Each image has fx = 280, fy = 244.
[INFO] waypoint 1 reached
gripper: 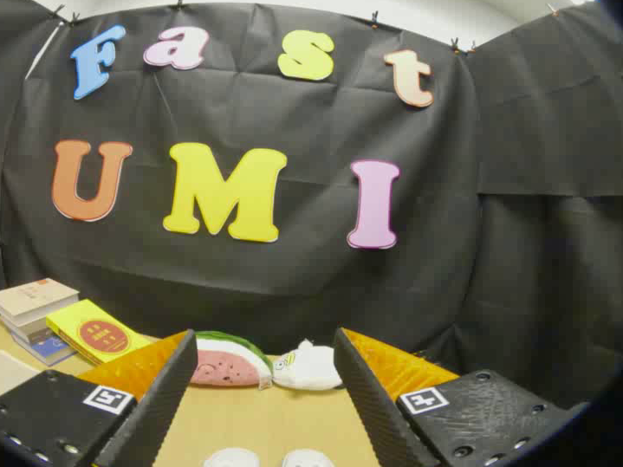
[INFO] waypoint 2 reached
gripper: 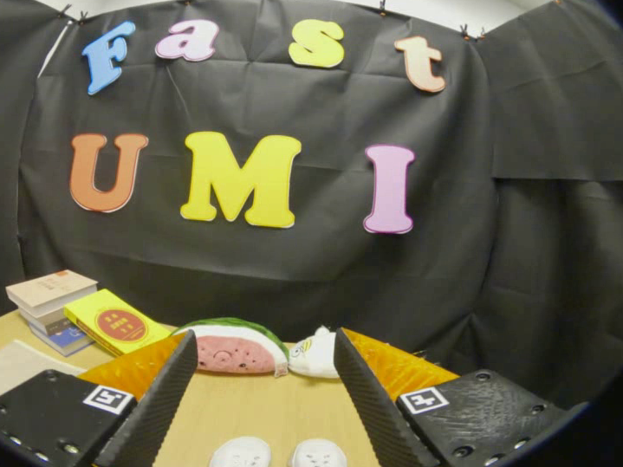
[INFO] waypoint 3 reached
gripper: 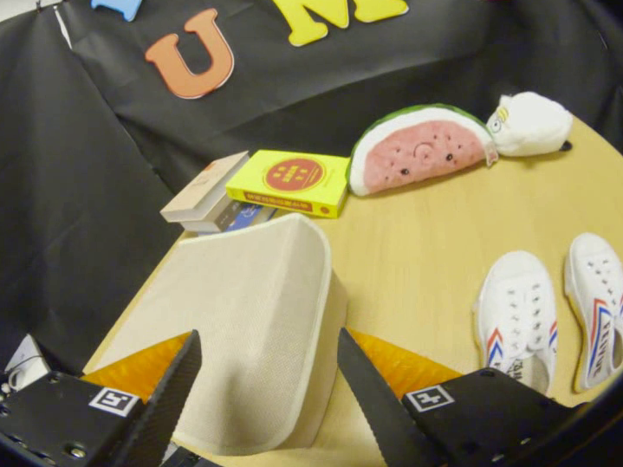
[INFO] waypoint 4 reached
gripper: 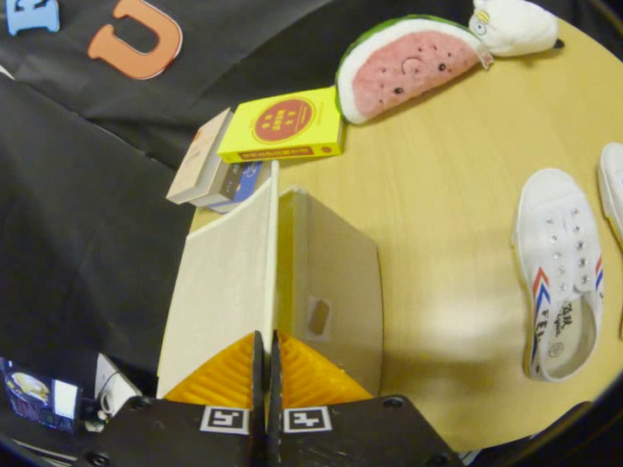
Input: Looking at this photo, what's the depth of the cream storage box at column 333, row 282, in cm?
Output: 24.1 centimeters
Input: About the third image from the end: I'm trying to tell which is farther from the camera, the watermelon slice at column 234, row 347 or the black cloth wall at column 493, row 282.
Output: the black cloth wall
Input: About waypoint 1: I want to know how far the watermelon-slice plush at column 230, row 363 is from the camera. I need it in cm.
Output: 53.2 centimeters
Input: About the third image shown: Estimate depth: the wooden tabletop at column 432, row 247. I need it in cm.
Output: 39.3 centimeters
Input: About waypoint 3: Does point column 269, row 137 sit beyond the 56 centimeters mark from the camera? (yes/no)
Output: yes
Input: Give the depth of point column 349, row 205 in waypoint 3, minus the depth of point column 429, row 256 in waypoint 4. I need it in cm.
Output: 25.6 centimeters
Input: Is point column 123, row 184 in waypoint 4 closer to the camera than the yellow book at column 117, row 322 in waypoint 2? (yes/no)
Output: no
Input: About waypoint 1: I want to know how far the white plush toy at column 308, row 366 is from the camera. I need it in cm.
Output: 55.9 centimeters
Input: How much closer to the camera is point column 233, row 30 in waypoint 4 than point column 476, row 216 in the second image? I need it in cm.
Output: 36.4 centimeters
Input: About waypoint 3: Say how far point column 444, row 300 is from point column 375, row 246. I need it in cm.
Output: 16.5 centimeters
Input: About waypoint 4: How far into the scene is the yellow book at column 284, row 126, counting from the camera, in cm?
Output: 50.3 centimeters
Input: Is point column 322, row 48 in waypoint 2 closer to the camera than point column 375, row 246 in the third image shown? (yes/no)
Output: no
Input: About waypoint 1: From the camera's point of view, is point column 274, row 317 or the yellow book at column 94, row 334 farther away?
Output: point column 274, row 317
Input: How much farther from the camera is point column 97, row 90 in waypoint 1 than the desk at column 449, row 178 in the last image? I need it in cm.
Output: 30.2 centimeters
